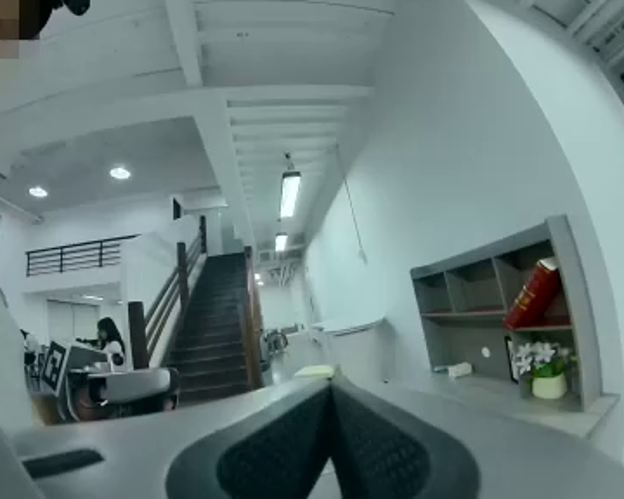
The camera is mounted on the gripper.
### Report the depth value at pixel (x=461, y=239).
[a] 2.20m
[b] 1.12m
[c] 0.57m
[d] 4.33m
b

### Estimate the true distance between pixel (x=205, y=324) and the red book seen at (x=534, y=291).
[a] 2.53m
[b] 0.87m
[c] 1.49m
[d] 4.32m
d

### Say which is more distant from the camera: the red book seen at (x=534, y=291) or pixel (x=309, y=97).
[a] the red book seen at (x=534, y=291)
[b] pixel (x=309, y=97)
b

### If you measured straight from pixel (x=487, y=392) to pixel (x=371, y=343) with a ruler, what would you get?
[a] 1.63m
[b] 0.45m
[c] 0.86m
c

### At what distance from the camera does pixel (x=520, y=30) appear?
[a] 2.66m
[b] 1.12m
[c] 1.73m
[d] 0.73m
d

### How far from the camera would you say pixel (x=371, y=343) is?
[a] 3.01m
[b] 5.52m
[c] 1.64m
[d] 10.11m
c

